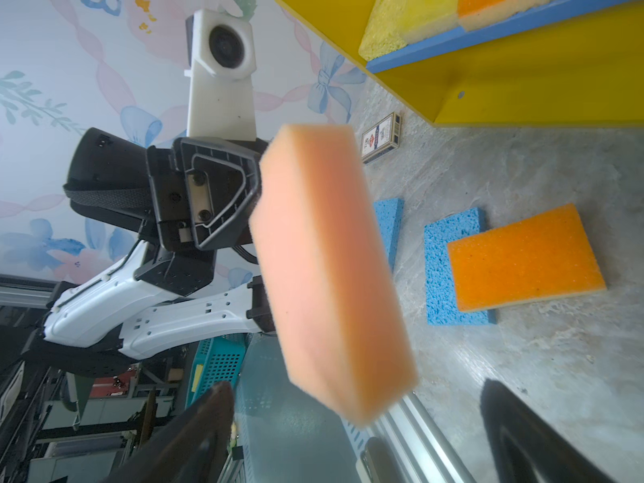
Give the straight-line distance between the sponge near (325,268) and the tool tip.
Around 0.043 meters.
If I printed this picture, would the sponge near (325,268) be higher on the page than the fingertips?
Yes.
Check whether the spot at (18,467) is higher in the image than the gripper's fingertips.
No.
